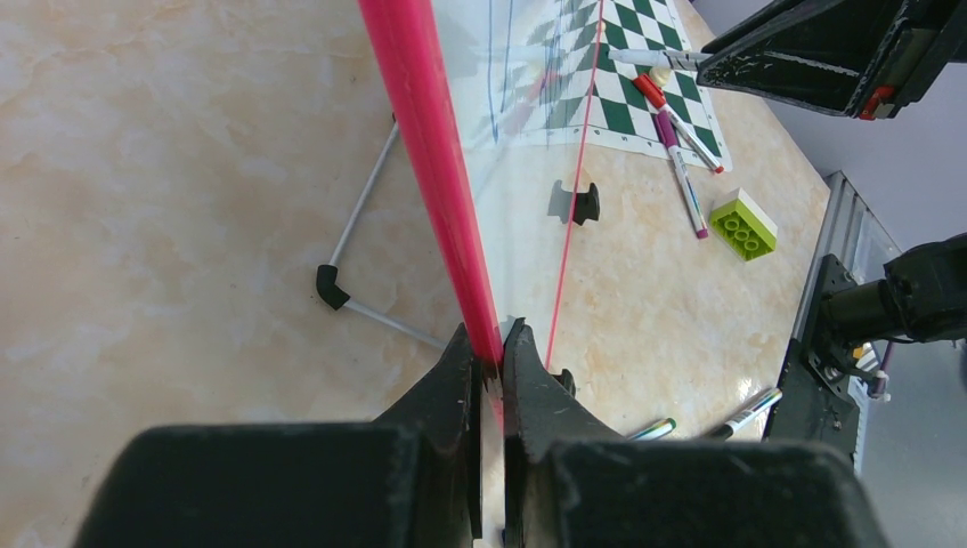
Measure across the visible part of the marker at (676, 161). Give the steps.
Physical size ≈ 13.9 cm
Edge pixels: (659, 112), (702, 237)
Size in the image = √((702 - 659)² + (237 - 112)²) = 132 px
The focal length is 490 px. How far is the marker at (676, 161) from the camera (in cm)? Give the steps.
Depth = focal length × physical size / size in the image = 490 × 13.9 / 132 = 51.6 cm
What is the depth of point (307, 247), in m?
0.274
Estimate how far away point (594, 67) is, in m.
0.479
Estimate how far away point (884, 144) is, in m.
0.700
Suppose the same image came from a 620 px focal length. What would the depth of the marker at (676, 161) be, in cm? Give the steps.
Depth = focal length × physical size / size in the image = 620 × 13.9 / 132 = 65.3 cm
